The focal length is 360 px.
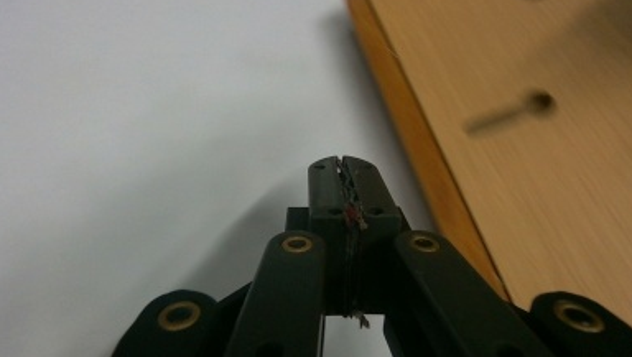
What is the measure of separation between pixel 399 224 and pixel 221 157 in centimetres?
8.0

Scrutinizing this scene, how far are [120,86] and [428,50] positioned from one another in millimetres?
125

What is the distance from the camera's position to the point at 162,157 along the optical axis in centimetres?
12.7

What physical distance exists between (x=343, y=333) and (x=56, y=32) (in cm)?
16.2

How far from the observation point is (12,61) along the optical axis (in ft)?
0.441

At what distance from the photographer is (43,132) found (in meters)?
0.123

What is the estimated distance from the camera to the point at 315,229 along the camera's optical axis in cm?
7.3

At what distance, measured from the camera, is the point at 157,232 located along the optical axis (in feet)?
0.375

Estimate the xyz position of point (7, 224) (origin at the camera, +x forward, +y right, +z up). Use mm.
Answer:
(108, -96, -14)

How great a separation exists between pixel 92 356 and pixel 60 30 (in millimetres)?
129

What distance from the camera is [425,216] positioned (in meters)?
0.134

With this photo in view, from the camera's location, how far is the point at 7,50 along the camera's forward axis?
13.6 cm

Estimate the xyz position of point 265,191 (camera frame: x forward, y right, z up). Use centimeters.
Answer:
(12.7, -1.8, -0.5)

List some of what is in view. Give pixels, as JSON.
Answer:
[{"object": "board", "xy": [552, 166]}]

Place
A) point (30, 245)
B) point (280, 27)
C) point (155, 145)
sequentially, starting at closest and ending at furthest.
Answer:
point (30, 245) < point (155, 145) < point (280, 27)

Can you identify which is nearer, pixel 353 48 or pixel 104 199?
pixel 104 199

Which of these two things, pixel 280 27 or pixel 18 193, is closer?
pixel 18 193

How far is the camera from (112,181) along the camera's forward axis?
12.0cm
